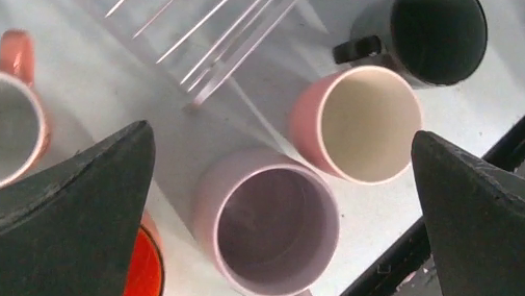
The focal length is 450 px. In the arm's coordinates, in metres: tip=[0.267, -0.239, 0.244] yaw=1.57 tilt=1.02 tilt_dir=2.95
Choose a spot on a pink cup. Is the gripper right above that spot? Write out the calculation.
Pink cup: at (356, 115)
Spot straight below the gripper: (200, 140)
Offset right in the image ≈ 0.118 m
Offset up in the image ≈ 0.019 m
Image right, in the arm's axes = (cos(yaw), sin(yaw)) = (cos(1.57), sin(1.57)) = (0.001, 1.000)
Image up, in the arm's axes = (-sin(yaw), cos(yaw)) = (-1.000, 0.001)
Move = offset right · image right + offset up · image up = 0.118 · (0.001, 1.000) + 0.019 · (-1.000, 0.001) = (-0.019, 0.118) m
New position = tip + move = (0.267, -0.239) + (-0.019, 0.118) = (0.248, -0.121) m
Length of the move = √((-0.019)² + 0.118²) = 0.120 m
Lined up (within 0.02 m)? 0.120 ≥ 0.02, so no
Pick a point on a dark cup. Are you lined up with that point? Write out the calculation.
Dark cup: at (420, 33)
Spot straight below the gripper: (200, 140)
Offset right in the image ≈ 0.191 m
Offset up in the image ≈ 0.094 m
Image right, in the arm's axes = (cos(yaw), sin(yaw)) = (cos(1.57), sin(1.57)) = (0.001, 1.000)
Image up, in the arm's axes = (-sin(yaw), cos(yaw)) = (-1.000, 0.001)
Move = offset right · image right + offset up · image up = 0.191 · (0.001, 1.000) + 0.094 · (-1.000, 0.001) = (-0.094, 0.191) m
New position = tip + move = (0.267, -0.239) + (-0.094, 0.191) = (0.173, -0.048) m
Length of the move = √((-0.094)² + 0.191²) = 0.213 m
Lined up (within 0.02 m)? 0.213 ≥ 0.02, so no
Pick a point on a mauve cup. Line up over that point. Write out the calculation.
Mauve cup: at (263, 212)
Spot straight below the gripper: (200, 140)
Offset right in the image ≈ 0.055 m
Offset up in the image ≈ -0.061 m
Image right, in the arm's axes = (cos(yaw), sin(yaw)) = (cos(1.57), sin(1.57)) = (0.001, 1.000)
Image up, in the arm's axes = (-sin(yaw), cos(yaw)) = (-1.000, 0.001)
Move = offset right · image right + offset up · image up = 0.055 · (0.001, 1.000) + (-0.061) · (-1.000, 0.001) = (0.061, 0.055) m
New position = tip + move = (0.267, -0.239) + (0.061, 0.055) = (0.328, -0.184) m
Length of the move = √(0.061² + 0.055²) = 0.082 m
Lined up before the move (within 0.02 m)? 0.082 ≥ 0.02, so no
